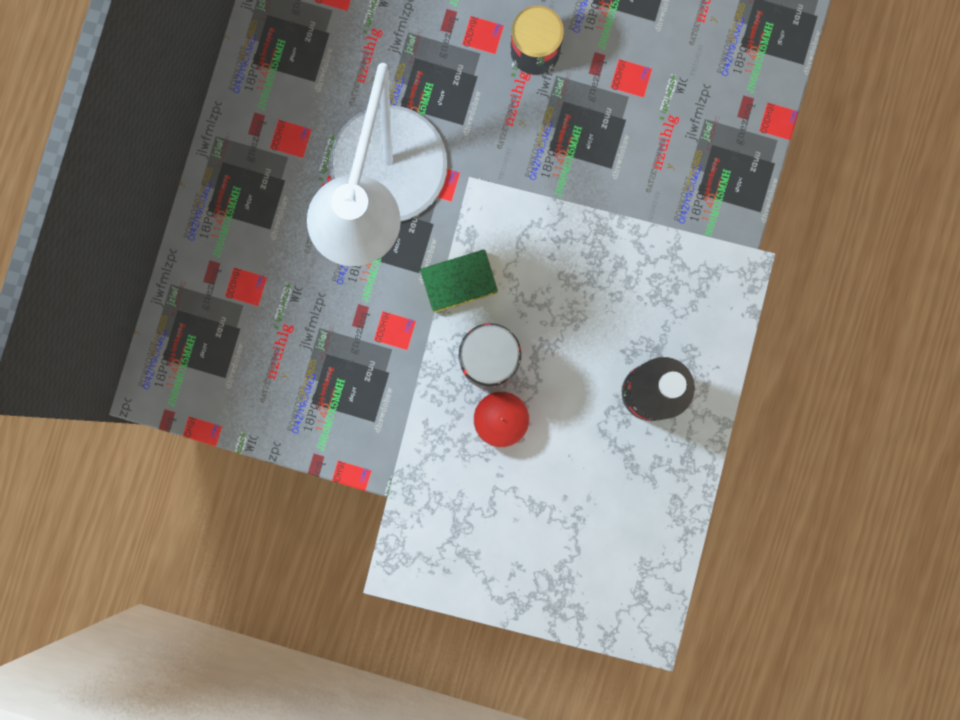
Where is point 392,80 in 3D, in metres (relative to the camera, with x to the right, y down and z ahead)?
(-0.116, -0.372, 2.454)

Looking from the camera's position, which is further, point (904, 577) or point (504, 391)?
point (904, 577)

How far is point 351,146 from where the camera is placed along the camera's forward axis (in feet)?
7.977

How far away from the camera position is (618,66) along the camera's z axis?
2453 mm

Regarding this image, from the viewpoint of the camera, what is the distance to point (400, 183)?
2.429m

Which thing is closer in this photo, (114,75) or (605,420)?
(114,75)

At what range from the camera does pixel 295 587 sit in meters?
3.259

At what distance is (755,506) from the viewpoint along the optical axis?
3263 millimetres

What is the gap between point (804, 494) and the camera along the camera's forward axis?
3263 millimetres

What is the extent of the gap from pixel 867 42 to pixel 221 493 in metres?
1.404

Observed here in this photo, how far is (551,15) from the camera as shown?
7.656 feet

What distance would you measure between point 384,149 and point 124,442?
111.5cm

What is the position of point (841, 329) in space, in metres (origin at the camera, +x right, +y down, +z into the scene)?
(0.642, -0.054, 3.277)

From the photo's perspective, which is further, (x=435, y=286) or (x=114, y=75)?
(x=435, y=286)

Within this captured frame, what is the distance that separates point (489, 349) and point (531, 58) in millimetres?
379

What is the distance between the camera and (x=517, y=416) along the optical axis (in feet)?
7.769

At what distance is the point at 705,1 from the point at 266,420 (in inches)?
31.72

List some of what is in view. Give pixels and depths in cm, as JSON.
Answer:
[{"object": "bottle", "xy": [658, 389], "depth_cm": 216.4}, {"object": "jar", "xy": [489, 356], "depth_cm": 228.6}]
